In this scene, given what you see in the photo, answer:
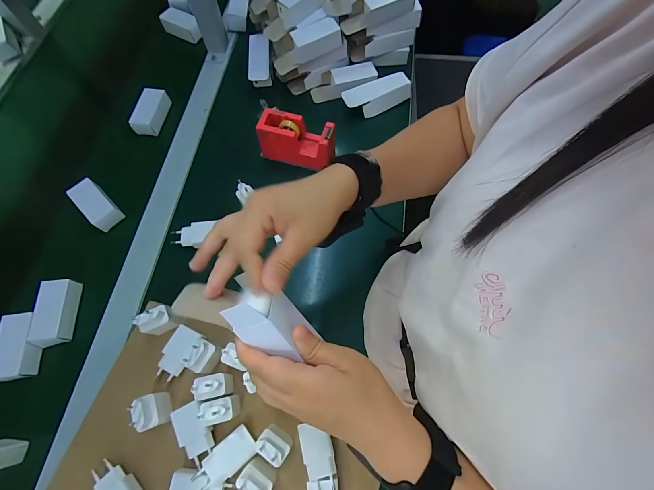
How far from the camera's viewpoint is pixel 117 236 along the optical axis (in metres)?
0.682

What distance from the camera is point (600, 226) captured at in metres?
0.145

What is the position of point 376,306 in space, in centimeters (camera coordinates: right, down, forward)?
(6.0, 7.3, 37.0)

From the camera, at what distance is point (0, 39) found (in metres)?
0.680

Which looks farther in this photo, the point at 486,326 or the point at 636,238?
the point at 486,326

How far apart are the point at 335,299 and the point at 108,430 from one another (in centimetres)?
39.0

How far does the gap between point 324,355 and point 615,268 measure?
7.07 inches

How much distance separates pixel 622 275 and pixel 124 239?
31.26 inches

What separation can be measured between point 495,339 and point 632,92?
0.436 feet

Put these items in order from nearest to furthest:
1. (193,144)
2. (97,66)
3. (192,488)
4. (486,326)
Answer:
(486,326)
(192,488)
(193,144)
(97,66)

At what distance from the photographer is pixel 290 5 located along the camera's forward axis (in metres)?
0.571

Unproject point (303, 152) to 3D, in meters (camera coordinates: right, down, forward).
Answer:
(-0.041, -0.163, 0.553)

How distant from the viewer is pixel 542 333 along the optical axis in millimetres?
154

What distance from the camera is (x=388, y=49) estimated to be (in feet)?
2.104

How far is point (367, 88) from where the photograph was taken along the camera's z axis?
0.610 metres

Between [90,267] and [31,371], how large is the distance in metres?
0.275

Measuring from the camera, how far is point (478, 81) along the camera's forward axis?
0.273 metres

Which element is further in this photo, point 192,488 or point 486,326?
point 192,488

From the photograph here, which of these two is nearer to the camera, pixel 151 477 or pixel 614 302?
pixel 614 302

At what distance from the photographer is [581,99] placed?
0.513ft

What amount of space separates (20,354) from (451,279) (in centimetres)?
59.0

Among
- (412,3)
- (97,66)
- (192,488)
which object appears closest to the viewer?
(192,488)

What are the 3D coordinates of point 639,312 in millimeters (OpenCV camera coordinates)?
(127, 27, 125)
